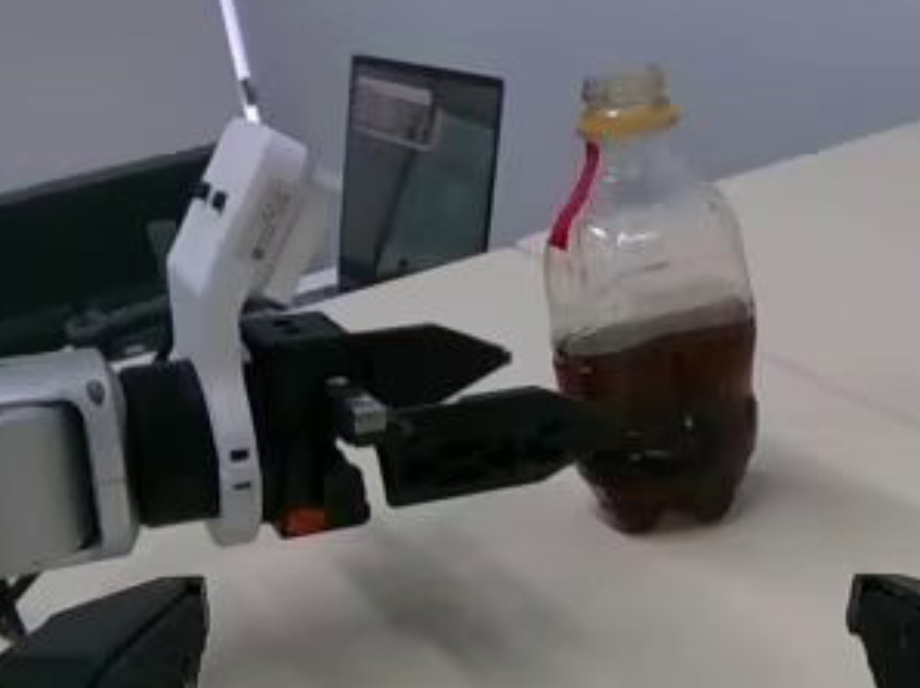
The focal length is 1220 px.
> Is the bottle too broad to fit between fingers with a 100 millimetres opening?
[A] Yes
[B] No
B
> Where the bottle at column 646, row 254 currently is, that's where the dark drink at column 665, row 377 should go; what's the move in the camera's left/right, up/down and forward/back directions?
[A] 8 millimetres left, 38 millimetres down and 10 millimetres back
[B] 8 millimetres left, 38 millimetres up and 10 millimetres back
B
